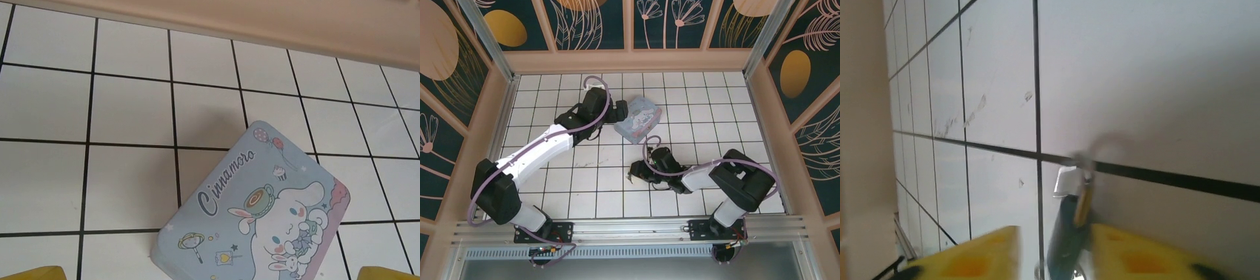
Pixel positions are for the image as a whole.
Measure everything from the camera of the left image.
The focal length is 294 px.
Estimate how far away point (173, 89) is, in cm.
38.9
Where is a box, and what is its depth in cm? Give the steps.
Pixel: (253, 231)
Edge pixels: (200, 185), (313, 278)
Apparent size = sqrt((313 - 200)**2 + (278 - 185)**2) = 146 px
Actual size ~ 12.7 cm
Depth = focal length * actual size / apparent size = 294 * 12.7 / 146 = 25.6 cm
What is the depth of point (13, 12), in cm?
36.9
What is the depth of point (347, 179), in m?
0.408
